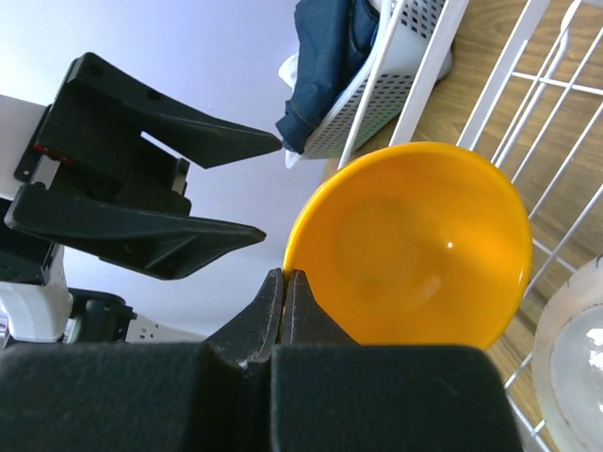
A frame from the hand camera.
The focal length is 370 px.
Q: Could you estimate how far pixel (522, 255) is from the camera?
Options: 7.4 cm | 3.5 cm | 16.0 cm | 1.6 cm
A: 16.0 cm
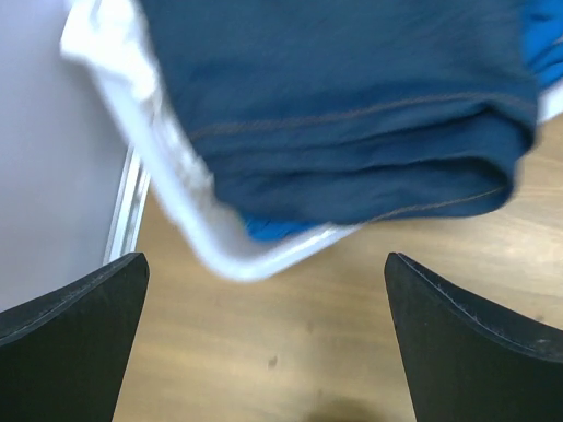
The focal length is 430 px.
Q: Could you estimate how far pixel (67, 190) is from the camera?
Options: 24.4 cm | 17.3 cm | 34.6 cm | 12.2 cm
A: 34.6 cm
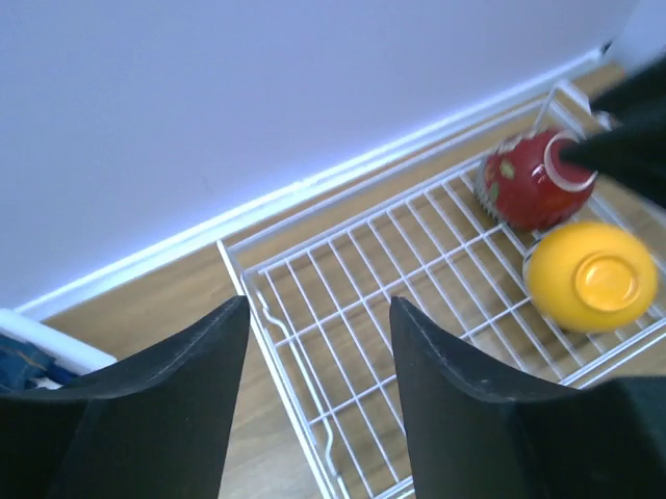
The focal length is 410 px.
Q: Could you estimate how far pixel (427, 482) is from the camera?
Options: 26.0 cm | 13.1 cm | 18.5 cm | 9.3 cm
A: 9.3 cm
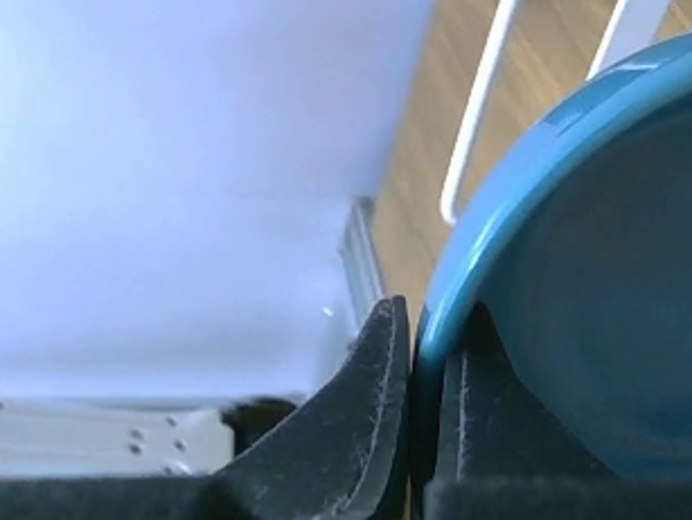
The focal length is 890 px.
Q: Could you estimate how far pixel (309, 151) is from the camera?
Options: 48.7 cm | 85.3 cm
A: 85.3 cm
